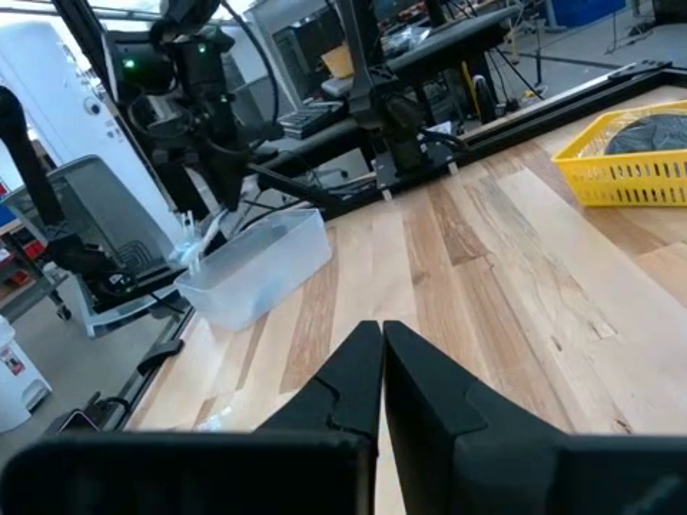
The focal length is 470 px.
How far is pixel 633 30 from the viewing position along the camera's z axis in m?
3.94

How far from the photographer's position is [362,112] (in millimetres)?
689

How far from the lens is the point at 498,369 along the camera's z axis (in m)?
0.32

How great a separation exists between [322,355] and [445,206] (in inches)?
11.15

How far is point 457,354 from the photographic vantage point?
13.95 inches

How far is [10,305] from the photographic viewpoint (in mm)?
3493

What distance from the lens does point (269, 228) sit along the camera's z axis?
67.0 centimetres

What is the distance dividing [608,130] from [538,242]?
14.1 centimetres

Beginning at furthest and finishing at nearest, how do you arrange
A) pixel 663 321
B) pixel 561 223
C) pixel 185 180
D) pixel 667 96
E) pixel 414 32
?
pixel 414 32 > pixel 185 180 > pixel 667 96 > pixel 561 223 > pixel 663 321

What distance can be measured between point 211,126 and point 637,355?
1.558ft

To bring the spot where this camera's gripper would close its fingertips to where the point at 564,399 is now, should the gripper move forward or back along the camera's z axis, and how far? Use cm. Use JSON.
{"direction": "forward", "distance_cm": 16.9}

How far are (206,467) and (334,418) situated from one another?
0.03 metres

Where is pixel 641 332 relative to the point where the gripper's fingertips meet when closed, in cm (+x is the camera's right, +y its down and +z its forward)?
(18.2, 2.9, 18.8)

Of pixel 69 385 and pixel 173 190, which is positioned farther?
pixel 69 385

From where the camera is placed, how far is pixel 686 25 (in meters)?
3.55

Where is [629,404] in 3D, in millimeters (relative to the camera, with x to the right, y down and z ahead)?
(159, 82, 258)

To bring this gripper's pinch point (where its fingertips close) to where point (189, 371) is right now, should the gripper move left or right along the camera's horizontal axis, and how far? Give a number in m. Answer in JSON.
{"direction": "left", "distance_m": 0.180}

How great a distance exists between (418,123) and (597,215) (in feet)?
1.10

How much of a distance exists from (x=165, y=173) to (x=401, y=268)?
0.44 meters

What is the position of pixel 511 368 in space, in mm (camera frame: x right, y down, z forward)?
(115, 76, 318)

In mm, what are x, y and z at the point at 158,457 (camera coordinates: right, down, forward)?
(-14, 15, 34)

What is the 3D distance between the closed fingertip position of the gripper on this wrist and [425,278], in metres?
0.37

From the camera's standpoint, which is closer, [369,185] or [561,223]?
[561,223]

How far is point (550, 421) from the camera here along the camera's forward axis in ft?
0.89

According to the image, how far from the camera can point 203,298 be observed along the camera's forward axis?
1.766 ft

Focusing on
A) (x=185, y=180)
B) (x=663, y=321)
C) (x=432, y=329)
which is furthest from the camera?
(x=185, y=180)

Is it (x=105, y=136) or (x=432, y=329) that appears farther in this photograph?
(x=105, y=136)
